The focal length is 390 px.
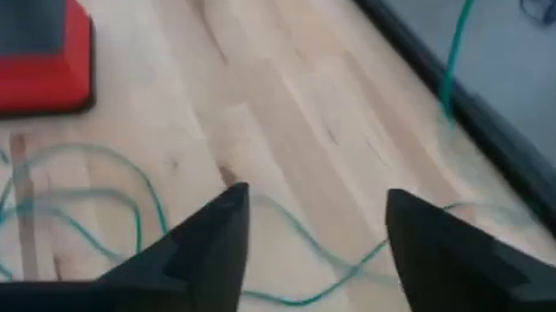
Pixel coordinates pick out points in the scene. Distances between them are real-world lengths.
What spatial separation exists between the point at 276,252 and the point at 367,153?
0.12 meters

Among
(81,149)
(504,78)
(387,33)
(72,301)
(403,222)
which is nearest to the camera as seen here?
(72,301)

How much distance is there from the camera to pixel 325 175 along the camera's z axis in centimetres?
30.6

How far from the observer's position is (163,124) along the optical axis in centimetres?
30.8

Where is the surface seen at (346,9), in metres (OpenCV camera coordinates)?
(0.080, -0.170, 0.441)

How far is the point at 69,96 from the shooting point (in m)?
0.29

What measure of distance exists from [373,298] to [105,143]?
218 mm

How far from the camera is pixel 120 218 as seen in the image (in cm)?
26.0

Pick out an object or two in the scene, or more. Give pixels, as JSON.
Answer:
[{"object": "teal strand", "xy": [463, 16]}]

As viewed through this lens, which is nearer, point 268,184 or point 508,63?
point 268,184

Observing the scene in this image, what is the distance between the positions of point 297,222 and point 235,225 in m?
0.20

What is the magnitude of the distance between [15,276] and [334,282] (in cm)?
19.2

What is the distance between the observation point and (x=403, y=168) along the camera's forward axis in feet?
1.06

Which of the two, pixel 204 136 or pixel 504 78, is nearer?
pixel 204 136

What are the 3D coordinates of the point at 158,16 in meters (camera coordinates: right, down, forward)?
(-0.118, -0.138, 0.379)

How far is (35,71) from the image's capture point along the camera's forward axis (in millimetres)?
265

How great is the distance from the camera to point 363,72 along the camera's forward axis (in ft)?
1.26

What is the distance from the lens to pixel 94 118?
300 millimetres
